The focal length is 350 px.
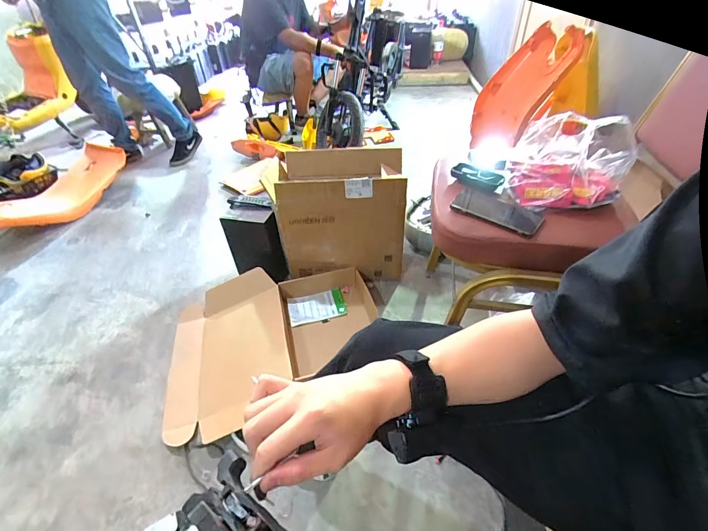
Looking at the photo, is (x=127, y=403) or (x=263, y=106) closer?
(x=127, y=403)

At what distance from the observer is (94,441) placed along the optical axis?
2.829 feet

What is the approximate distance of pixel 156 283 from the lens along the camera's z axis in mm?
1306

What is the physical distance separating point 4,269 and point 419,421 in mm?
1839

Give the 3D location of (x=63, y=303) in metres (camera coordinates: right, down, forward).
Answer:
(-1.039, 0.136, 1.250)

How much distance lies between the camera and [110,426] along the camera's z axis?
0.889 metres

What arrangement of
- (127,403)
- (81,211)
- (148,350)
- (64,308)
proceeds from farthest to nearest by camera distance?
(81,211), (64,308), (148,350), (127,403)

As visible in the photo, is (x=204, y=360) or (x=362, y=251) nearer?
(x=204, y=360)

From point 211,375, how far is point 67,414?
14.65 inches

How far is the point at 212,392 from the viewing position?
930 mm

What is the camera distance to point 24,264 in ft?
4.639

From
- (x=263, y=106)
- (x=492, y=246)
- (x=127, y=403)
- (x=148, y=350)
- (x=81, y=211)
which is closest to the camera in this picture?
(x=492, y=246)

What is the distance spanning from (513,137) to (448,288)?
0.655m

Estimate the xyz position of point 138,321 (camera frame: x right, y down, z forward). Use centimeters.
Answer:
(-72.1, 18.7, 117.2)

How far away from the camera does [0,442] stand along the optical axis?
863 mm

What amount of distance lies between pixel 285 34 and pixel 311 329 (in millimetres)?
1412

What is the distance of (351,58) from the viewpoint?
2.000 metres

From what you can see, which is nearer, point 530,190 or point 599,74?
point 530,190

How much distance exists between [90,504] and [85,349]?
19.20 inches

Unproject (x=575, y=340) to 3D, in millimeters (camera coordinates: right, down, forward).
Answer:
(217, 74, 344)

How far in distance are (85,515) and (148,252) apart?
3.170ft

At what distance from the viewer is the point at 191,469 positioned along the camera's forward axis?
80.4cm

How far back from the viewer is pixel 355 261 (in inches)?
46.91
